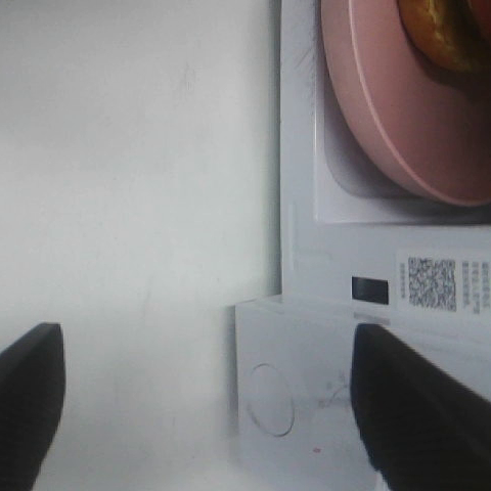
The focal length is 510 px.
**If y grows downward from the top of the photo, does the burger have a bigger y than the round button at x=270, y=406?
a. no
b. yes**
a

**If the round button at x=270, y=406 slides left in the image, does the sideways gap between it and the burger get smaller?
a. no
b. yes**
a

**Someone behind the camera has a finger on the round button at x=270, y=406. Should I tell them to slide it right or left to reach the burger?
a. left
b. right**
b

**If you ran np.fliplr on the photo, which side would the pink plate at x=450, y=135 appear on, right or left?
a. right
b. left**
b

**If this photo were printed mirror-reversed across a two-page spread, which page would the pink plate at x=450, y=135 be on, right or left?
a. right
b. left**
b

